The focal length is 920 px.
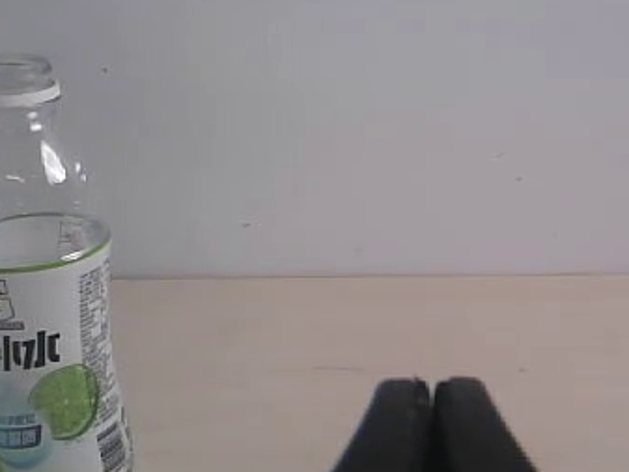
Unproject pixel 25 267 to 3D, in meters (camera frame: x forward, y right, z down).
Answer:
(0.418, -0.124, 0.013)

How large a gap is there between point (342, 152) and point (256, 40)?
0.103 m

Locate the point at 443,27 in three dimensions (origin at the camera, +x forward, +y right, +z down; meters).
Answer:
(0.638, 0.090, -0.148)

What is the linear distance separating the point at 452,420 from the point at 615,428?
0.457 metres

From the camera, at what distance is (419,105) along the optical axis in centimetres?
66.7

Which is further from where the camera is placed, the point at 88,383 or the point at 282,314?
the point at 282,314

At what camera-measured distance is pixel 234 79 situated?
67.2cm

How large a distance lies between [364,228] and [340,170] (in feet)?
0.169

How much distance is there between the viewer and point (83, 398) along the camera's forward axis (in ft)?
1.489

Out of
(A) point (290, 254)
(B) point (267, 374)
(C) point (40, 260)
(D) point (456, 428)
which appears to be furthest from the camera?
(A) point (290, 254)

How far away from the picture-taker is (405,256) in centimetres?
72.2

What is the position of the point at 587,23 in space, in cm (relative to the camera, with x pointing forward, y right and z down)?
(62.6, 19.1, -15.0)

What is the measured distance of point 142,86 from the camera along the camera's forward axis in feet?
2.239

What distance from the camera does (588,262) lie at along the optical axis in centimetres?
70.7

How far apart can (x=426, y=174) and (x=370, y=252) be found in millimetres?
80

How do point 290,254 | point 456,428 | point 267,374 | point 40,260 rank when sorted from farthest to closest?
point 290,254 > point 267,374 > point 40,260 > point 456,428

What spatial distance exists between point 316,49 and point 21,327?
313mm

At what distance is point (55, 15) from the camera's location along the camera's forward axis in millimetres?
665

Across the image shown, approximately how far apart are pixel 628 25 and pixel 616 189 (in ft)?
0.414

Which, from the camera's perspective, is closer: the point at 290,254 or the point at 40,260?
the point at 40,260

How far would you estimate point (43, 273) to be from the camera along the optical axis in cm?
42.0

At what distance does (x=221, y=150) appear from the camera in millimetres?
699

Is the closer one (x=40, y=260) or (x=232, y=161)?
(x=40, y=260)
